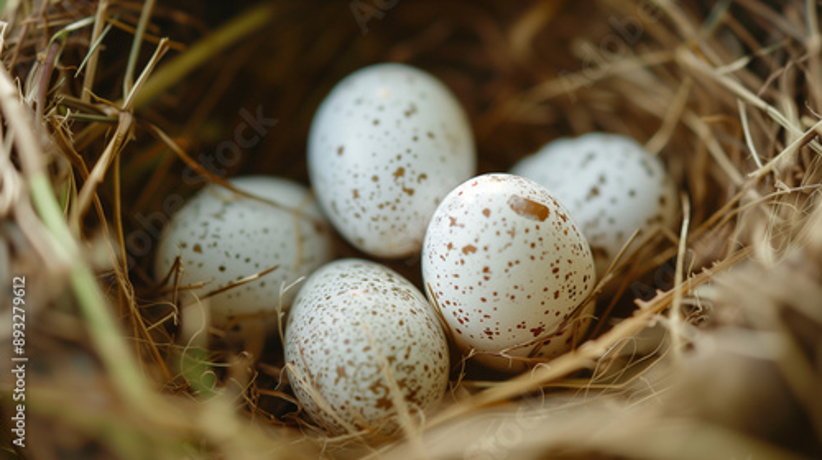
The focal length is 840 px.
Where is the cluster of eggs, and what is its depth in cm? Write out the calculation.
Location: (401, 212)
Opposite edges: (160, 276), (673, 202)
Size in pixels = √((673 - 160)² + (276 - 202)²) = 518 px
Physical size ≈ 5.2 cm
Distance from the camera = focal length × physical size / size in pixels = 840 × 5.2 / 518 = 8.4 cm
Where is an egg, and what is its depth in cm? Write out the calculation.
Location: (388, 156)
Opposite edges: (369, 253), (406, 66)
Size in pixels = √((406 - 369)² + (253 - 66)²) = 191 px
Physical size ≈ 2.0 cm
Distance from the camera = focal length × physical size / size in pixels = 840 × 2.0 / 191 = 8.8 cm
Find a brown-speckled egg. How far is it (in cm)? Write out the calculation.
Location: (507, 268)
Opposite edges: (479, 176), (540, 355)
Size in pixels = √((540 - 479)² + (355 - 176)²) = 189 px
Physical size ≈ 1.7 cm
Distance from the camera = focal length × physical size / size in pixels = 840 × 1.7 / 189 = 7.6 cm
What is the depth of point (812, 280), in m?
0.062
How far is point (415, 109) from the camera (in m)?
0.087
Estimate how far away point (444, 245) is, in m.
0.077
